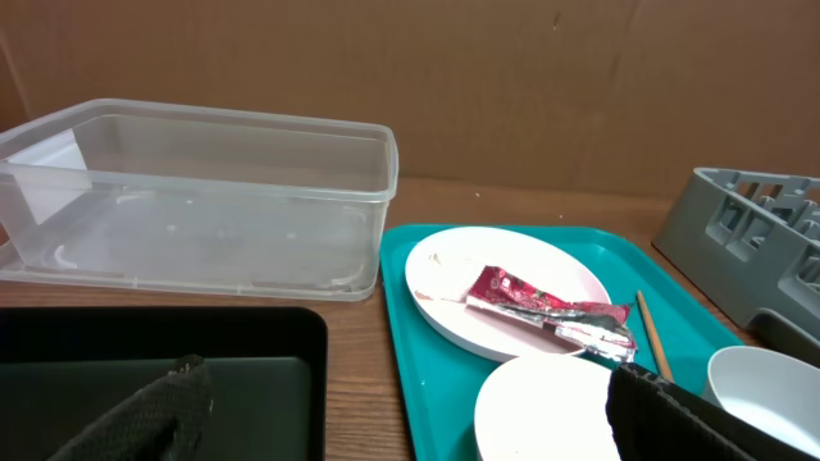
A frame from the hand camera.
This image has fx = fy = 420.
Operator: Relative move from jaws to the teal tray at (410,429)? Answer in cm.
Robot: 0.0 cm to the right, 14.5 cm down, 10.1 cm forward
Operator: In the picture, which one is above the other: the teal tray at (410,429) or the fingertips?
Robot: the fingertips
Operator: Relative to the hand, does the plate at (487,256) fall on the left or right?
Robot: right
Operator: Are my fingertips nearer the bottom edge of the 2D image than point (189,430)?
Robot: no
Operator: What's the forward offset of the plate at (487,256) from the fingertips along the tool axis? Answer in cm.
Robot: 30.7 cm
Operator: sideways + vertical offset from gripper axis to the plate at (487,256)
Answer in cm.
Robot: 7.9 cm to the right, 14.2 cm down
